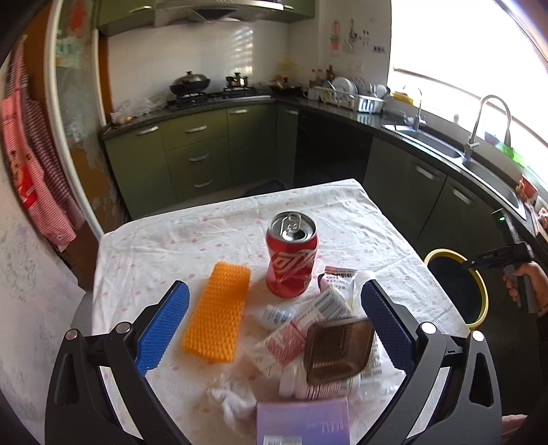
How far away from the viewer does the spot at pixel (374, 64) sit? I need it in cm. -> Approx. 105.5 cm.
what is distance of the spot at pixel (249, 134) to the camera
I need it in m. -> Approx. 1.460 m.
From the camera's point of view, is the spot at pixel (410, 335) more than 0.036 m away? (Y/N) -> Y.
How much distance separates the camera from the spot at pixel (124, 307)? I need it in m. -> Approx. 0.254 m.
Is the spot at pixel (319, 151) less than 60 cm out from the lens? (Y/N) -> N.
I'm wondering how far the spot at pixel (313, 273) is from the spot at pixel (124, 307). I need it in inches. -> Approx. 12.2 in.
